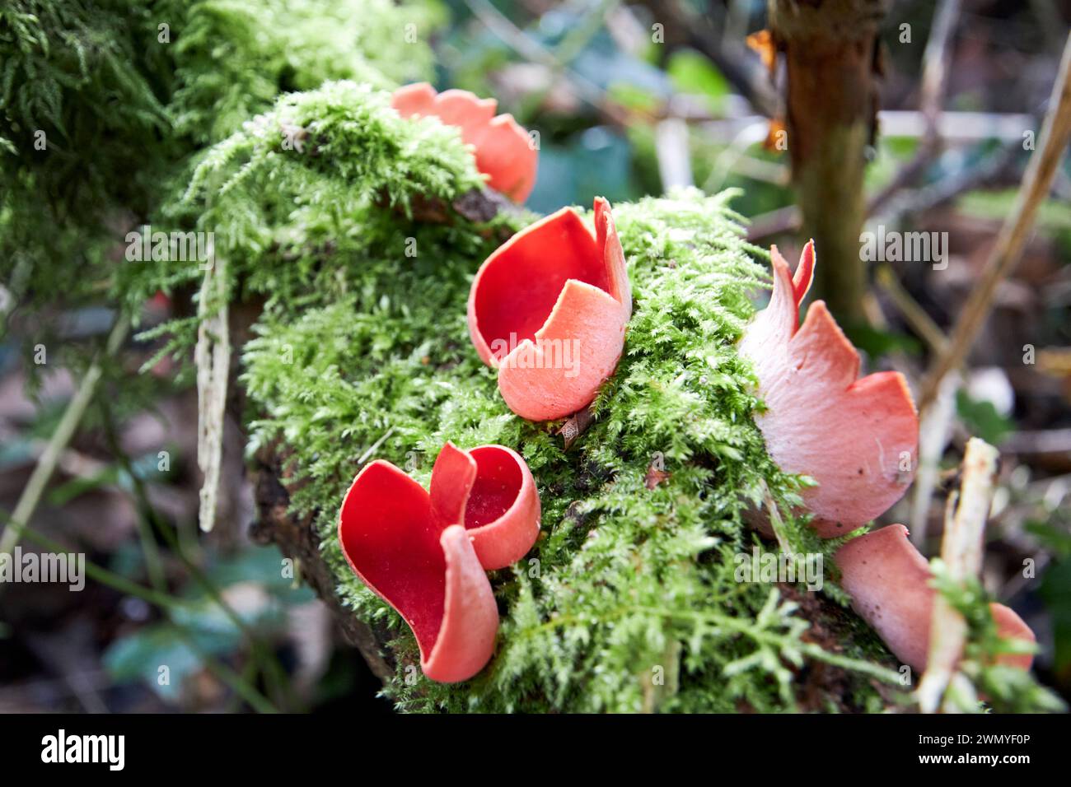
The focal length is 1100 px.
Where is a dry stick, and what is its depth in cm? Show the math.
Position in the image: (959, 568)
Edge pixels: (931, 711), (982, 441)
Apparent size = sqrt((982 - 931)^2 + (711 - 441)^2) = 275 px
True size: about 5.5 cm
Depth = focal length * true size / apparent size = 1100 * 5.5 / 275 = 22.0 cm
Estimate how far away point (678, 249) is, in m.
0.299
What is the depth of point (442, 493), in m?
0.252
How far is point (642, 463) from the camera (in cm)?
25.6
